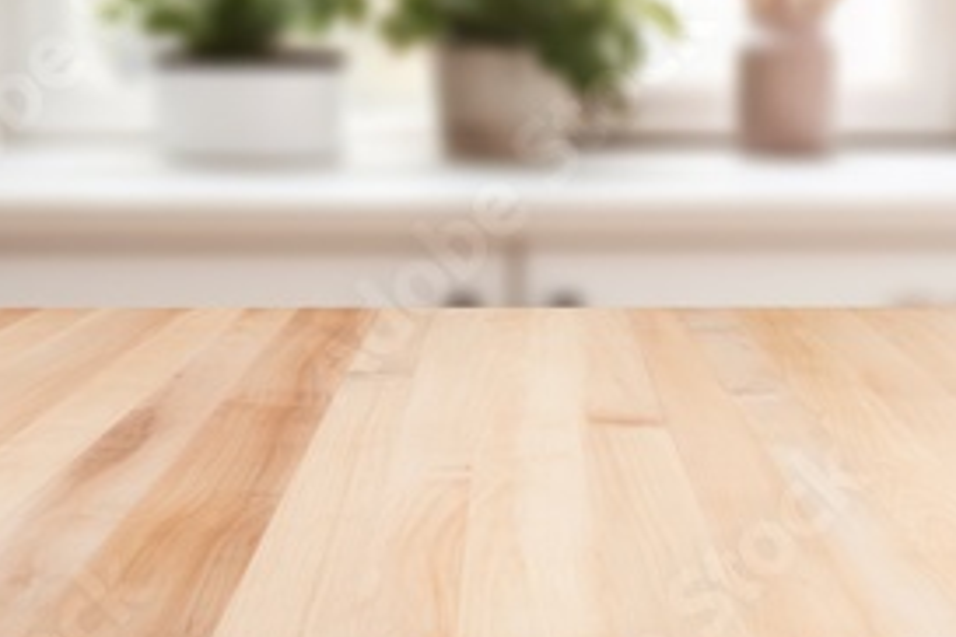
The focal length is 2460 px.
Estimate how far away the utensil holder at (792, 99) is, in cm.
331.4
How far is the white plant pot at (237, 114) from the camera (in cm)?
316.2
